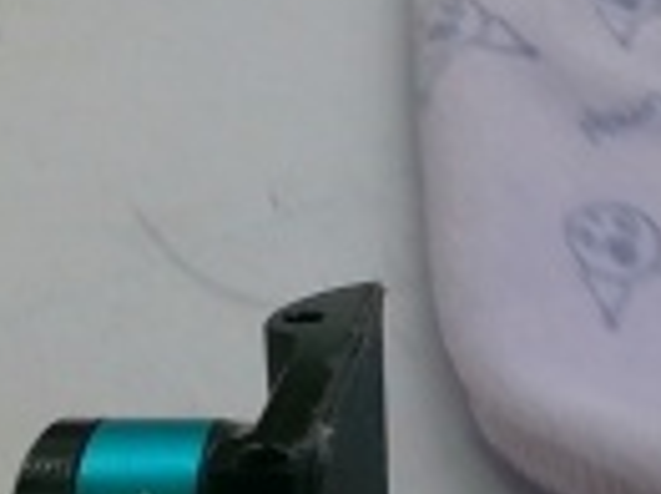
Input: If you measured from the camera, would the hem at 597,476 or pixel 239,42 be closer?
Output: The hem at 597,476 is in front.
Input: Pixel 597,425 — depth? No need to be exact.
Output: It's about 6 inches away.
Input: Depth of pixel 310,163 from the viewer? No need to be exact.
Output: About 8 inches from the camera.
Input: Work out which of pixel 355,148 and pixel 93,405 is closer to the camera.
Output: The closer one is pixel 93,405.
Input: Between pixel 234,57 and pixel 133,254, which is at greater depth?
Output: Pixel 234,57 is the farther one.
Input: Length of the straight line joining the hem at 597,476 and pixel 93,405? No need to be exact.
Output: Somewhere around 3 inches.
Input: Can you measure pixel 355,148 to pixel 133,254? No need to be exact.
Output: Around 2 inches, point to point.
